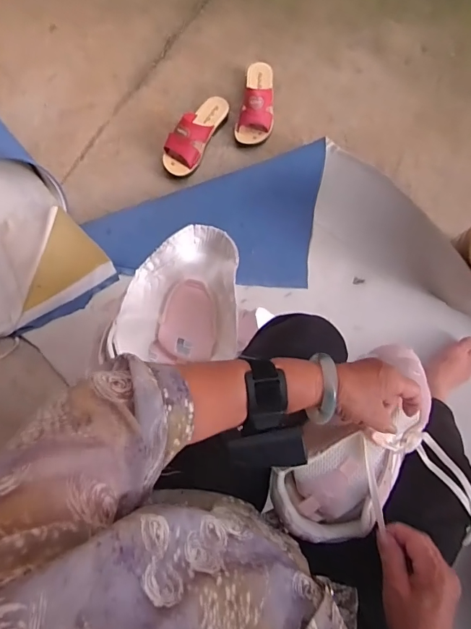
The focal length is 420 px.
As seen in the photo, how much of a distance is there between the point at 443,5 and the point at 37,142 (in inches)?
44.47

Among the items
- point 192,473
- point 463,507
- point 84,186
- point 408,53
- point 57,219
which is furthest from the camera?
point 408,53

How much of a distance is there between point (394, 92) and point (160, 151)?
64.5cm

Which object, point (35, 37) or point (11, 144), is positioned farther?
point (35, 37)

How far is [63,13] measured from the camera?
1.140 metres

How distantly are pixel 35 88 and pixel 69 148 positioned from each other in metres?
0.188

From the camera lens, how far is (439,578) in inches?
14.73

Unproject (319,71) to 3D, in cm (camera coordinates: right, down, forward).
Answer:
(22.2, -64.0, 111.6)

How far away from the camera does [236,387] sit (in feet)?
1.232

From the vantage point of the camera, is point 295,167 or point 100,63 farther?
point 100,63

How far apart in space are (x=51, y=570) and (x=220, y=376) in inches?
8.28

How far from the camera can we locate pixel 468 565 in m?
0.822

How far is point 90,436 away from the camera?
28.7 cm

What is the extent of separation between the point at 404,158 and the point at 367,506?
91.7 centimetres

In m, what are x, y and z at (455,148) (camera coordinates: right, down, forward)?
(0.566, -0.426, 1.087)

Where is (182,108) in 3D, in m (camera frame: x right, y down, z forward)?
(-0.139, -0.538, 1.106)

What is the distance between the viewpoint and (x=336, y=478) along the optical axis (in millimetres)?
469

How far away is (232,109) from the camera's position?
1070 millimetres

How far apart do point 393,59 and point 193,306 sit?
3.227ft

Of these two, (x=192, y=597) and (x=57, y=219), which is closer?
(x=192, y=597)

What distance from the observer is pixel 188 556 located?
0.275m

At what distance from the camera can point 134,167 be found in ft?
3.385

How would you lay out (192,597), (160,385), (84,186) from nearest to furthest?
(192,597) → (160,385) → (84,186)
